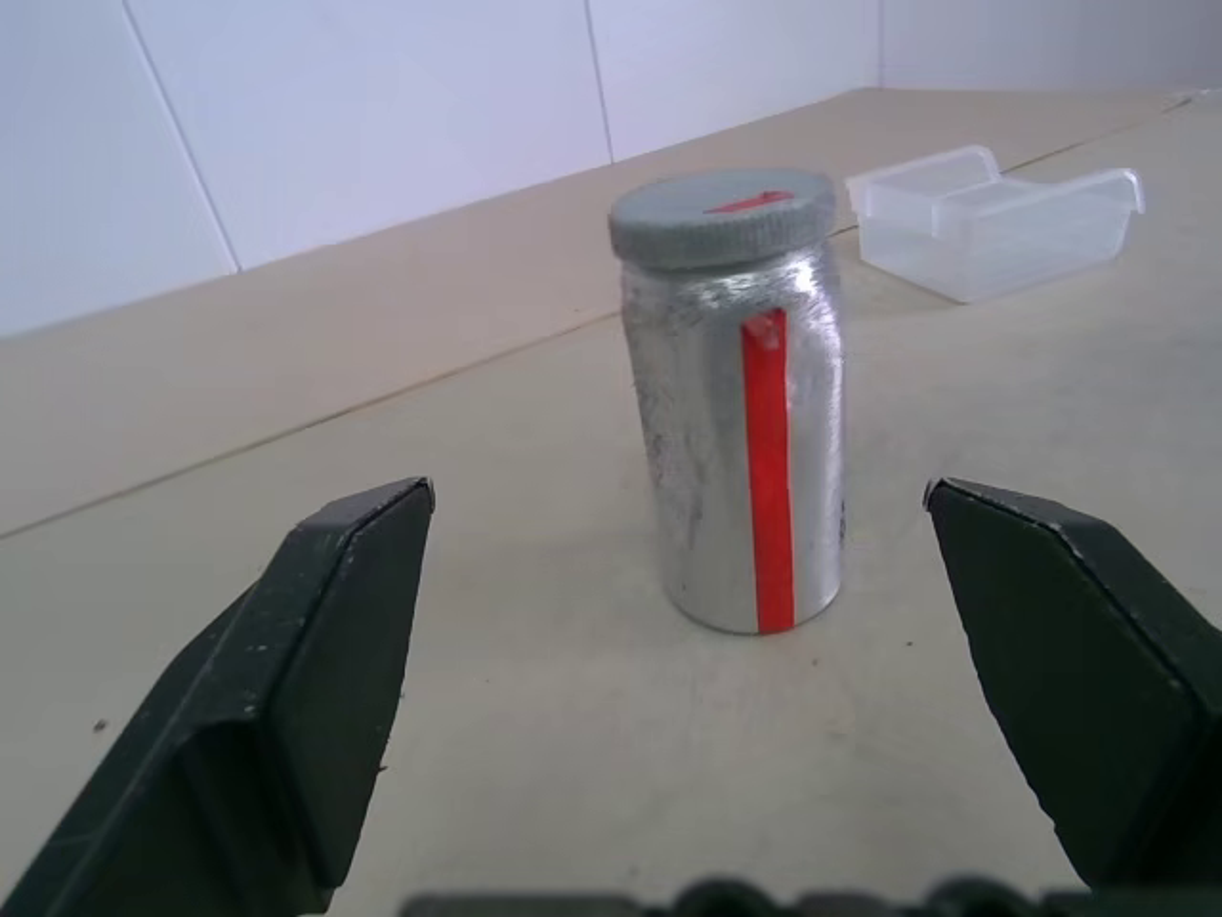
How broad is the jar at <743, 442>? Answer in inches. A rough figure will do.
My estimate is 2 in.

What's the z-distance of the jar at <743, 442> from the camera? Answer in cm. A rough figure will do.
It's about 16 cm away.

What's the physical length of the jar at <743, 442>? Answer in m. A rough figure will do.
Approximately 0.11 m.

